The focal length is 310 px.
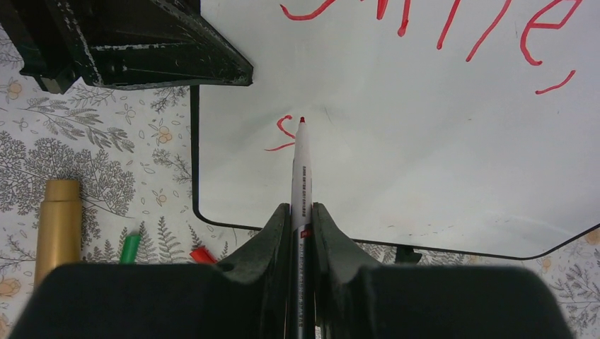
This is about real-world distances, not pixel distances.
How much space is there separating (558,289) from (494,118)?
0.36 metres

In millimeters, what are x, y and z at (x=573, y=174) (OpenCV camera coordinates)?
(235, 1, 262)

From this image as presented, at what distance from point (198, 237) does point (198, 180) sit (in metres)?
0.10

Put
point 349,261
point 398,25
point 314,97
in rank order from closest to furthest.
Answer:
point 349,261 < point 398,25 < point 314,97

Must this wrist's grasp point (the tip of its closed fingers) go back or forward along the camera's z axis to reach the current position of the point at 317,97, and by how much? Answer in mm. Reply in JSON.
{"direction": "forward", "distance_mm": 49}

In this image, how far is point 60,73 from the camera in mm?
146

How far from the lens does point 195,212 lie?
290mm

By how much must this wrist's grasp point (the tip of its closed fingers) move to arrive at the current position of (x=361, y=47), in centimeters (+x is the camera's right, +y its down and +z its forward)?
(3.4, -9.0, 2.4)

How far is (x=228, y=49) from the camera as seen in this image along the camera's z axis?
0.16 m

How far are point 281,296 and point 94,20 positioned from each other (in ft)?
0.51

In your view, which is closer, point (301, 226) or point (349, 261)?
point (349, 261)

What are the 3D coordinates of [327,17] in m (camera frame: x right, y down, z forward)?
(0.013, -0.082, 0.160)

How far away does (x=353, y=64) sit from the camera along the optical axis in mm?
181

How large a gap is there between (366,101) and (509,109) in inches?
3.91

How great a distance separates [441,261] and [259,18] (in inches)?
13.99

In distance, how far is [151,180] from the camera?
31.9cm

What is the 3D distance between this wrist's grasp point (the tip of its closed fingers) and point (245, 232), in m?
0.20

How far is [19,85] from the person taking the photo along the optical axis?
297 millimetres

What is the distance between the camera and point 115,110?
314 mm

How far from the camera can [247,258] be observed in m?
0.08

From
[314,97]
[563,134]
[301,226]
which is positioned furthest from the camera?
[563,134]

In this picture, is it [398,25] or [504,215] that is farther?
[504,215]

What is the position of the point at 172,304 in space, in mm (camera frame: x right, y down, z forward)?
(-13, 13, 31)

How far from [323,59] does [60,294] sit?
0.17 m

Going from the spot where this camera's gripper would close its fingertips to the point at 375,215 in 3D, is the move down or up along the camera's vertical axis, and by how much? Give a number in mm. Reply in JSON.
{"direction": "down", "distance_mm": 24}

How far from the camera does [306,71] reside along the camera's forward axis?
0.603 ft

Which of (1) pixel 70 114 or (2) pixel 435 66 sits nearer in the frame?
(2) pixel 435 66
